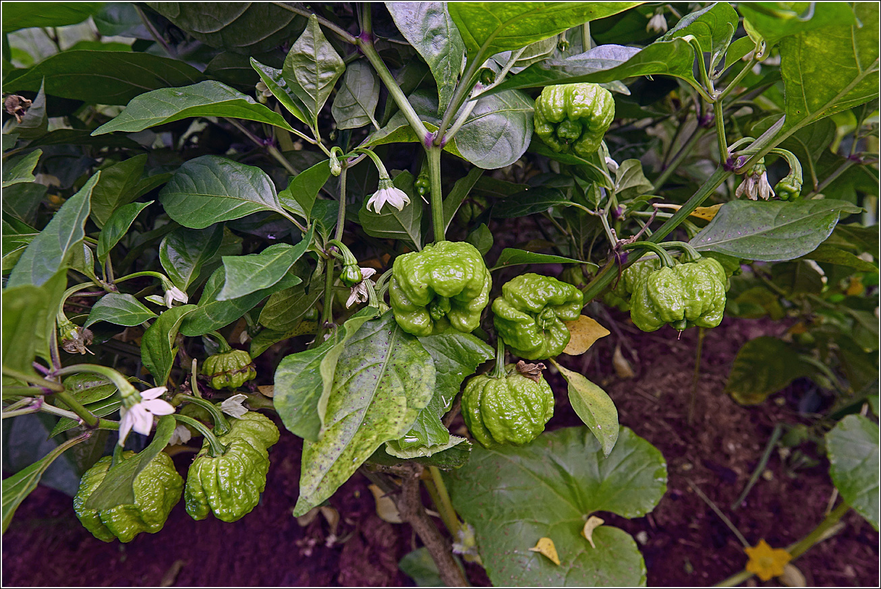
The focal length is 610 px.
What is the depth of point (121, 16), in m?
0.330
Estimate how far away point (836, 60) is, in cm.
22.2
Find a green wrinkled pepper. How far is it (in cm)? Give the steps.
Pixel: (232, 470)
Edge pixels: (198, 519), (267, 417)
Apparent size = sqrt((267 - 198)^2 + (519 - 417)^2) = 123 px
True size: about 4.8 cm
Distance = focal length * true size / apparent size = 610 * 4.8 / 123 = 23.8 cm
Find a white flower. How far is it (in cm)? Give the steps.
Pixel: (143, 413)
Edge pixels: (119, 434), (167, 388)
Apparent size = sqrt((167 - 119)^2 + (434 - 388)^2) = 66 px
True size: about 2.2 cm
Distance = focal length * true size / apparent size = 610 * 2.2 / 66 = 20.3 cm
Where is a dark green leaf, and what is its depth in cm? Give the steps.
Pixel: (190, 106)
Edge pixels: (92, 133), (278, 114)
Apparent size = sqrt((278 - 92)^2 + (133 - 114)^2) = 187 px
True size: about 6.9 cm
Distance = focal length * true size / apparent size = 610 * 6.9 / 187 = 22.5 cm
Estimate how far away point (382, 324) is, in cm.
24.6
